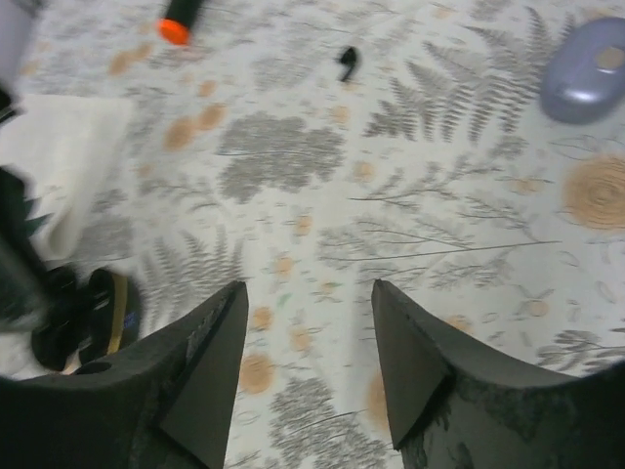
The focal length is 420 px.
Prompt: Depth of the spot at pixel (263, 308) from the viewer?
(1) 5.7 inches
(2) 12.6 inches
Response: 2

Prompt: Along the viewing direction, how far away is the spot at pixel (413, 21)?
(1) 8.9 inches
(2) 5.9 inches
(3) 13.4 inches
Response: 3

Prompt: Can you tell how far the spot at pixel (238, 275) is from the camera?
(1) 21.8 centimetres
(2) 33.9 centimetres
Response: 2

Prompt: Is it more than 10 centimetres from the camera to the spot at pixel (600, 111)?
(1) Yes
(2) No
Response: 1

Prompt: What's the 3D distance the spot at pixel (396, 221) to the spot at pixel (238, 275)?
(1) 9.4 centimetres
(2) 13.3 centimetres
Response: 2

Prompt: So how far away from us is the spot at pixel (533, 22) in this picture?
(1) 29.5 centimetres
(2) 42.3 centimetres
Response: 1

